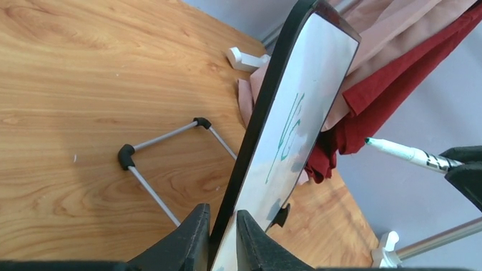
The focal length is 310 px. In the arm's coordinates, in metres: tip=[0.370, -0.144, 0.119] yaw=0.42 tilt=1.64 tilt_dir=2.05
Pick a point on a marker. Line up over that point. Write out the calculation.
Marker: pixel (435, 162)
Where the gripper would land: (222, 213)
Error right in the image ≈ 0.100 m
Error up in the image ≈ 0.047 m
Image right, in the arm's axes = (cos(yaw), sin(yaw)) = (cos(0.42), sin(0.42)) = (0.913, 0.408)
Image up, in the arm's axes = (-sin(yaw), cos(yaw)) = (-0.408, 0.913)
Move = error right × image right + error up × image up = 0.100 × (0.913, 0.408) + 0.047 × (-0.408, 0.913) = (0.072, 0.084) m
New position = tip + move = (0.370, -0.144) + (0.072, 0.084) = (0.442, -0.060) m
Length of the move = √(0.072² + 0.084²) = 0.111 m
Already lined up (within 0.02 m)? 0.111 ≥ 0.02, so no
